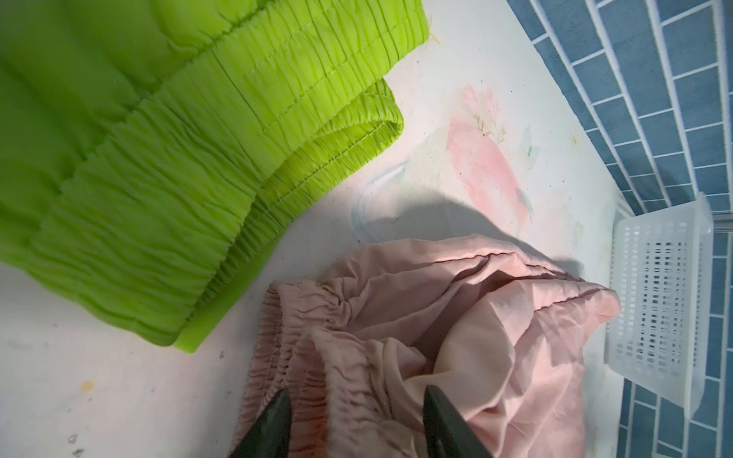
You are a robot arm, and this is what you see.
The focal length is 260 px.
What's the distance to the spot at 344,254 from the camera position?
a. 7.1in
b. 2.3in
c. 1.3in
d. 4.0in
a
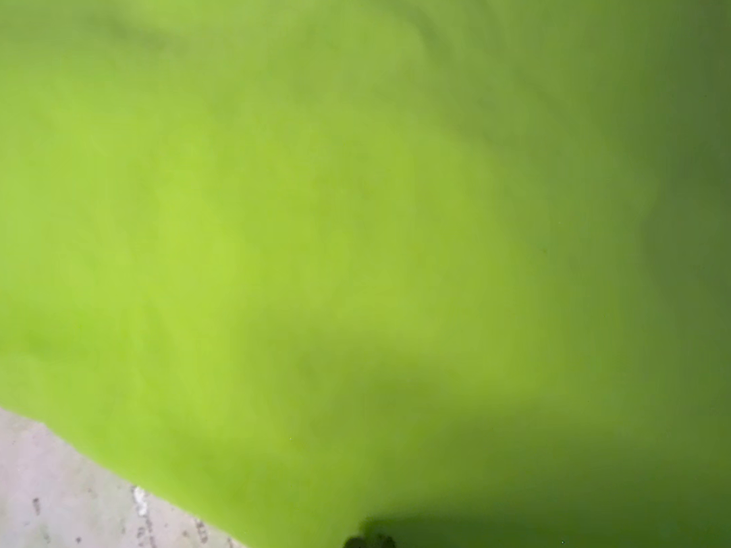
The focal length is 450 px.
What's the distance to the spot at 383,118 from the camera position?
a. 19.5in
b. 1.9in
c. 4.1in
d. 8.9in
c
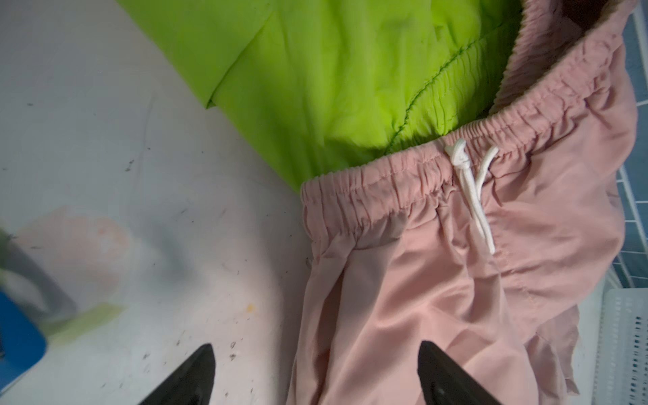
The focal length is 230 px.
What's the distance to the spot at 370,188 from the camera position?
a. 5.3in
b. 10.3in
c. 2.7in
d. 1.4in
a
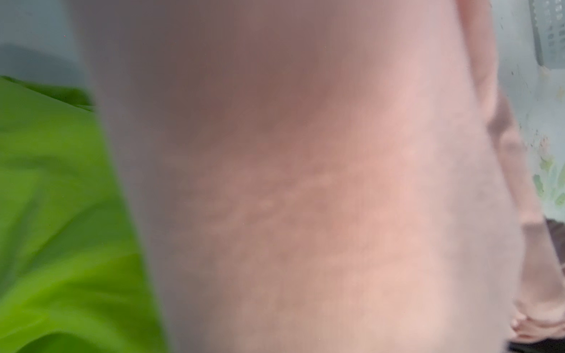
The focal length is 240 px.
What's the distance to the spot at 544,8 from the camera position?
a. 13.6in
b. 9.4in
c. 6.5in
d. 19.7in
a
